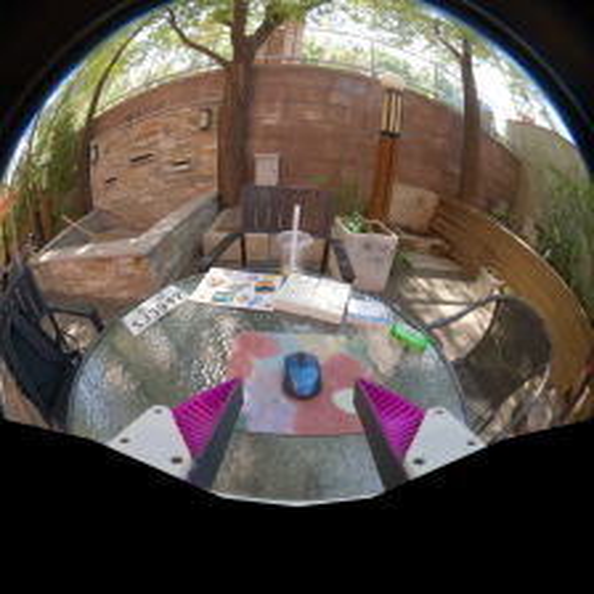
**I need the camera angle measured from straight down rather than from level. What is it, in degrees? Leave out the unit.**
53

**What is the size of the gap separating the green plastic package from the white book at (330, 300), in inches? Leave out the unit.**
4

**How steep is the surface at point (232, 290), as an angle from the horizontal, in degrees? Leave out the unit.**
2

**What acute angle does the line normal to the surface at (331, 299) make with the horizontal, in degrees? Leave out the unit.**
88

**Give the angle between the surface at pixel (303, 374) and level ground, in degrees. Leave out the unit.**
9

